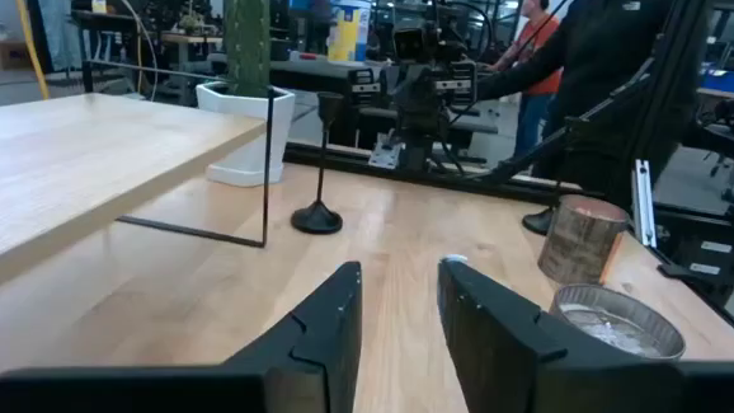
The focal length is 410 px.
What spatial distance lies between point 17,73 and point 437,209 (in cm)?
519.4

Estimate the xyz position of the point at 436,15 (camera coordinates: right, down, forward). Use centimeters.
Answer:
(9.9, -27.3, 58.5)

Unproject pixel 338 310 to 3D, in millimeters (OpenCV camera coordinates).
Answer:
(-5, 19, 75)

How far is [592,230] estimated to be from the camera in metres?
0.455

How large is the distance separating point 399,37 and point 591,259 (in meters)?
0.376

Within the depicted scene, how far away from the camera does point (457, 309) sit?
9.1 cm

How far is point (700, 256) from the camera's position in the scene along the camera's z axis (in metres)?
0.740

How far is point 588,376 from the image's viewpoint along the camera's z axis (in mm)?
48

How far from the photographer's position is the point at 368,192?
2.231 ft

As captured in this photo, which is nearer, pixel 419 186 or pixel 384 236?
pixel 384 236

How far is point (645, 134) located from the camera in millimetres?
688

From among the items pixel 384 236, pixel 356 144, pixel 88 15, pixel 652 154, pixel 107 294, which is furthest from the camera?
pixel 88 15

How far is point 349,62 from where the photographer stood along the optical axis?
3.934 feet

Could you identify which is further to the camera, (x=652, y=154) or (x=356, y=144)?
(x=356, y=144)

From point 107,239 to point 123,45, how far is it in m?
3.825

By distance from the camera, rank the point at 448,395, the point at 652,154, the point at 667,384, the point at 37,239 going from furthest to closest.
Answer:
the point at 652,154 > the point at 448,395 > the point at 37,239 > the point at 667,384

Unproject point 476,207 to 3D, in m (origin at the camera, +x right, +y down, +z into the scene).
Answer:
(0.182, 0.002, 0.684)

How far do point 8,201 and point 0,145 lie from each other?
100 mm

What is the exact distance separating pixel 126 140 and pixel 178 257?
0.170 meters

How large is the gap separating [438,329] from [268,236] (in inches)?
9.15

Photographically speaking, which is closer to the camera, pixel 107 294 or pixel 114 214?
pixel 114 214

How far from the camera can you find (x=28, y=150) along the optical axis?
246 millimetres

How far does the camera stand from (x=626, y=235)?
26.27 inches
